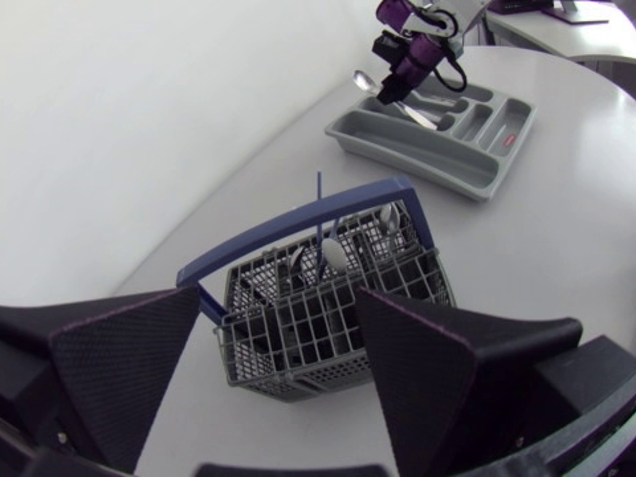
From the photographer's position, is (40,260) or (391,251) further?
(40,260)

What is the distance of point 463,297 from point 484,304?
0.030 m

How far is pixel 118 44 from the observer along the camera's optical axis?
0.425 meters

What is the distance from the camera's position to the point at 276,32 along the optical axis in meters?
0.651

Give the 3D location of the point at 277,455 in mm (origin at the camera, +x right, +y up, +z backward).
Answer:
(-42, -268, -297)

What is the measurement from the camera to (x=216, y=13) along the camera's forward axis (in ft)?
1.742

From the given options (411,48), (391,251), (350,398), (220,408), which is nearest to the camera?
(391,251)

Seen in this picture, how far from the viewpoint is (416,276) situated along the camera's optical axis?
25.9 cm

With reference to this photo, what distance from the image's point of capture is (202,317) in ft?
1.577

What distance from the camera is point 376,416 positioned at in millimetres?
294

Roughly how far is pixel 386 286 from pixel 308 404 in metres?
0.188

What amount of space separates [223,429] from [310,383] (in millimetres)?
171

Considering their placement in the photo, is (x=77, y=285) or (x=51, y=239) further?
(x=77, y=285)

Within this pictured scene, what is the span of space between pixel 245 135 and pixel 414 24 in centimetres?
51.1

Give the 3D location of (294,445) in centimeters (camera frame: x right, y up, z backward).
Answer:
(-2.2, -25.2, -30.1)

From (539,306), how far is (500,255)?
9.2 centimetres

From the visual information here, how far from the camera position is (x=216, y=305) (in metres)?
0.284

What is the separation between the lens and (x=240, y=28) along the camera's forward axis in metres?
0.587

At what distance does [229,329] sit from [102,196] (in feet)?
1.632

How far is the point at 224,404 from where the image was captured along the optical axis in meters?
0.363

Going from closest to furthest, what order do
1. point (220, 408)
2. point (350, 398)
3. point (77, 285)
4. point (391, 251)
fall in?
point (391, 251), point (350, 398), point (220, 408), point (77, 285)

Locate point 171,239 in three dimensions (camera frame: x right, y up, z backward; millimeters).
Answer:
(-351, -6, -663)
